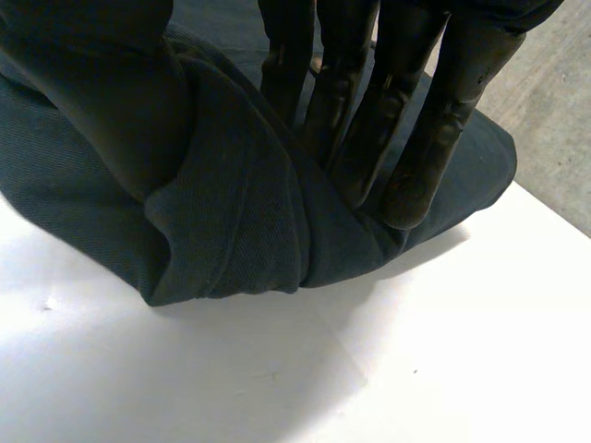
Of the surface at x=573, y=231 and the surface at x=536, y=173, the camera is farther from the surface at x=536, y=173.
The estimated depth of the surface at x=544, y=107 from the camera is 0.528 metres.
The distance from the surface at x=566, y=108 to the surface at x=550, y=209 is 0.145 metres.
